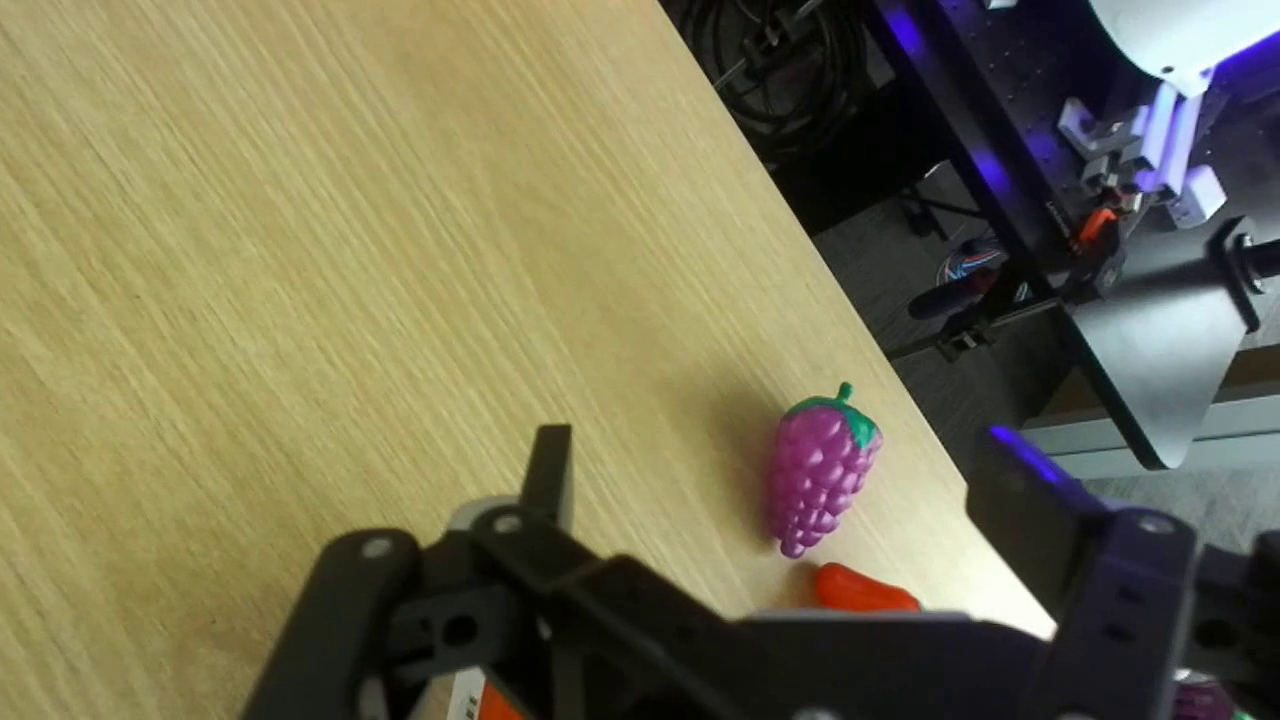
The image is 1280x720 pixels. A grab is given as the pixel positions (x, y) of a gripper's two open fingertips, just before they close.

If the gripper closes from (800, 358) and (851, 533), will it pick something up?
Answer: Yes

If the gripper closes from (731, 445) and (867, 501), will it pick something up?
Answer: Yes

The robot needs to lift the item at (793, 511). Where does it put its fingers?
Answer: [[738, 427], [862, 507]]

